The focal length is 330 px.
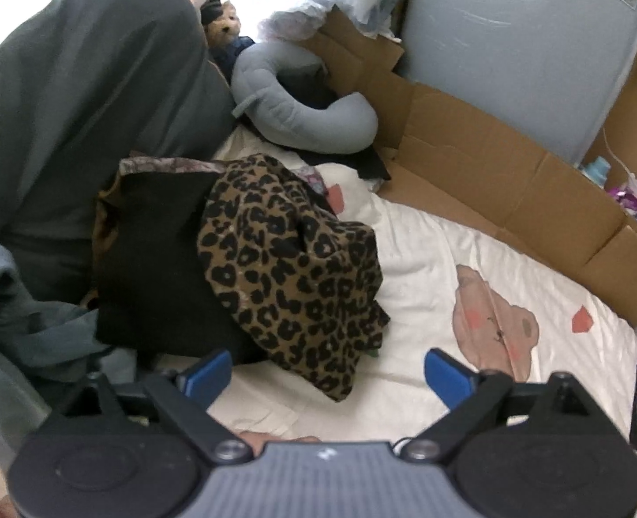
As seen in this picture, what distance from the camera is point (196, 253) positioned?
36.3 centimetres

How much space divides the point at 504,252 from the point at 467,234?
9.1cm

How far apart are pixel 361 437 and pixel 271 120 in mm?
504

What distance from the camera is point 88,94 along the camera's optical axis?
310mm

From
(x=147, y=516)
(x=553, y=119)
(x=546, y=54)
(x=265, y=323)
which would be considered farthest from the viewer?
(x=553, y=119)

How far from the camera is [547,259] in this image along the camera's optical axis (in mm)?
587

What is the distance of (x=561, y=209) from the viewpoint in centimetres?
50.9

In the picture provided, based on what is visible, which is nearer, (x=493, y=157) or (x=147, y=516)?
(x=147, y=516)

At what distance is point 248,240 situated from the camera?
31.4 cm

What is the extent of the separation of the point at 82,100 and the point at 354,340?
1.551 ft

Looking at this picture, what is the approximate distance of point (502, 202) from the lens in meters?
0.605

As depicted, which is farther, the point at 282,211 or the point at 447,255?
the point at 447,255

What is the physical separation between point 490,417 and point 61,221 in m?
0.513

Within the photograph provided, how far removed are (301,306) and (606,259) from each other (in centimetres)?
62.6

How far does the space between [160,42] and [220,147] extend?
225 millimetres

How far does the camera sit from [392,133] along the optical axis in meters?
0.687

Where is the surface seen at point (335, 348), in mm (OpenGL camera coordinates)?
(17, -95, -335)

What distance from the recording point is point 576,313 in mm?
497

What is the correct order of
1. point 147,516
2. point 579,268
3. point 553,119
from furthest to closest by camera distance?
point 579,268, point 553,119, point 147,516

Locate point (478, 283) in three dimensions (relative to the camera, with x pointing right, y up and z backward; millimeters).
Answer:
(279, -40, -519)

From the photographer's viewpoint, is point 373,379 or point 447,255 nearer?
point 373,379

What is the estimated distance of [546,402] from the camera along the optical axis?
0.214 feet

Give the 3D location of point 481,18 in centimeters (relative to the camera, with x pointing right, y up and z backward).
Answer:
(29.1, 44.4, -41.6)
